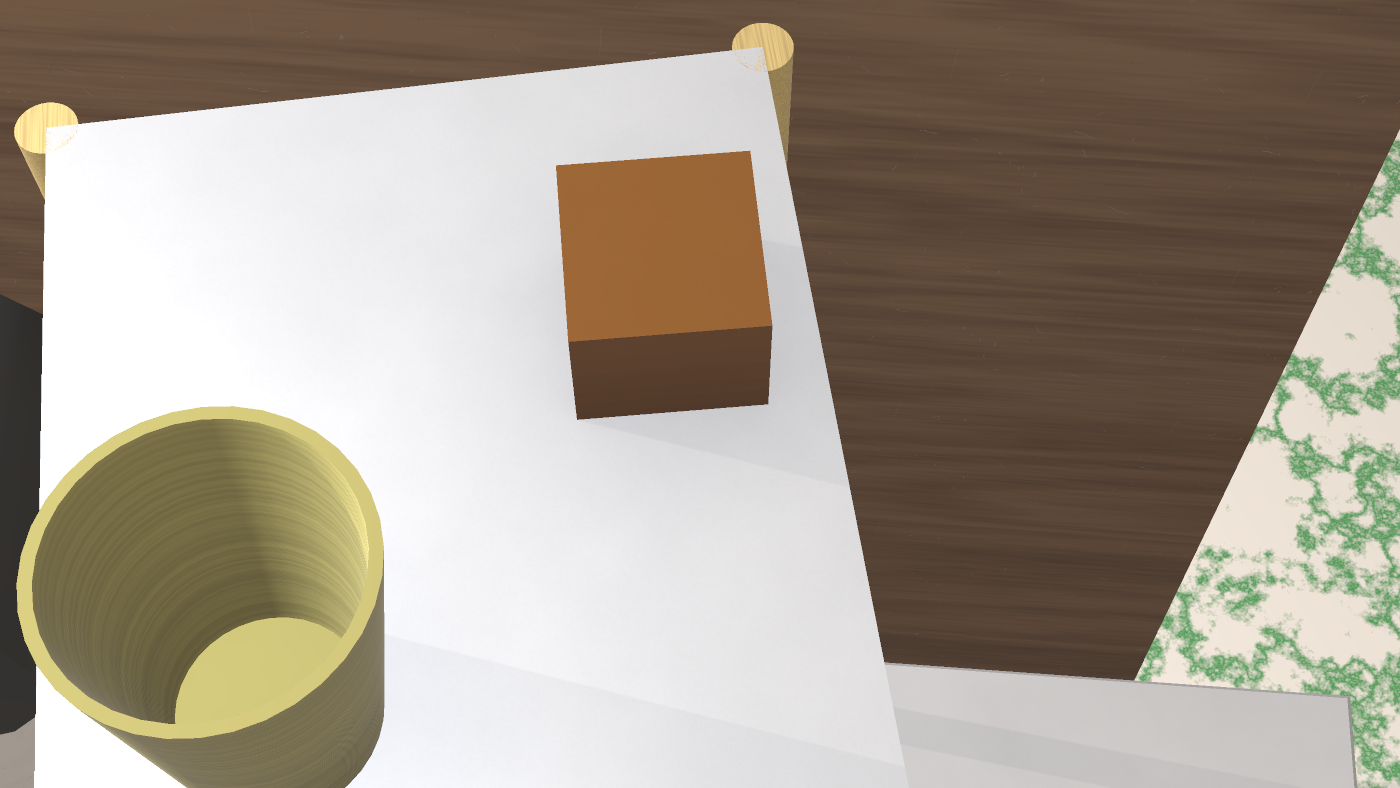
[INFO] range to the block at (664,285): 19.6 in
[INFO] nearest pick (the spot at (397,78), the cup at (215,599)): the cup at (215,599)
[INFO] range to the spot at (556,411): 20.7 in
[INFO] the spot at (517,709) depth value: 19.1 in
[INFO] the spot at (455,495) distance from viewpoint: 20.2 in
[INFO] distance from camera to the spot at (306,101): 22.6 in
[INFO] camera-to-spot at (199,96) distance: 42.6 in
